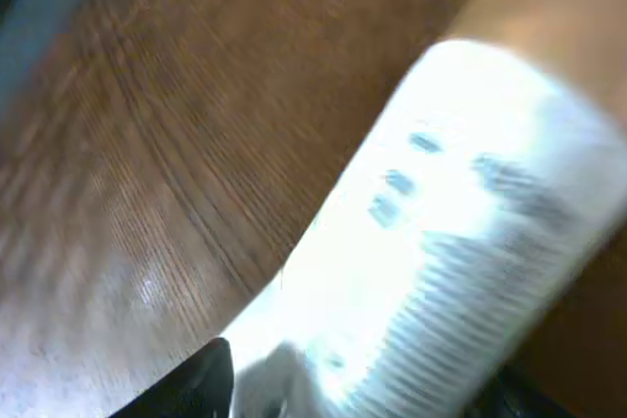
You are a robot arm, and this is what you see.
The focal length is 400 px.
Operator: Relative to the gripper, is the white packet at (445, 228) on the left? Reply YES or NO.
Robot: NO
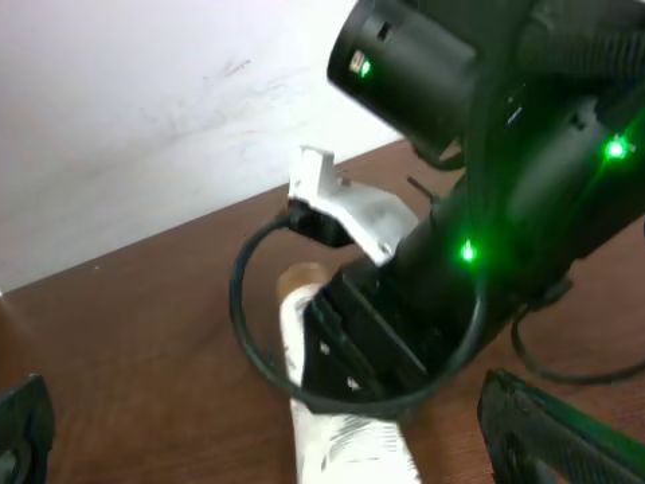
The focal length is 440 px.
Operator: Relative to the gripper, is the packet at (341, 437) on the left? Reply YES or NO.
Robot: NO
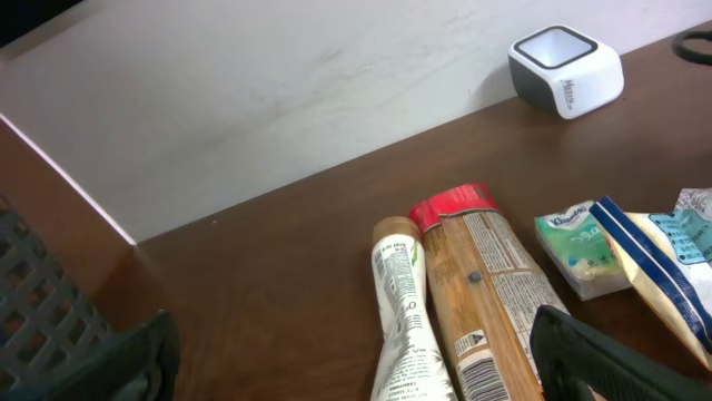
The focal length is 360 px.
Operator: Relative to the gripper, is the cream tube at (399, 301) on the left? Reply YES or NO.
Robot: NO
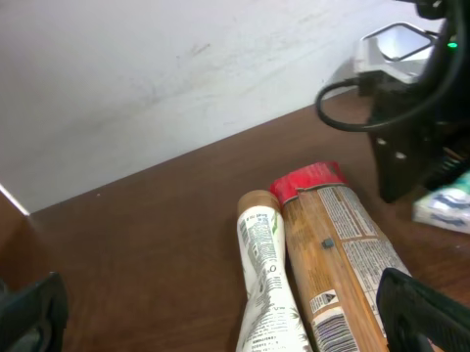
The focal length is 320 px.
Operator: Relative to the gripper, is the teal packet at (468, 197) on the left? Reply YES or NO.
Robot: NO
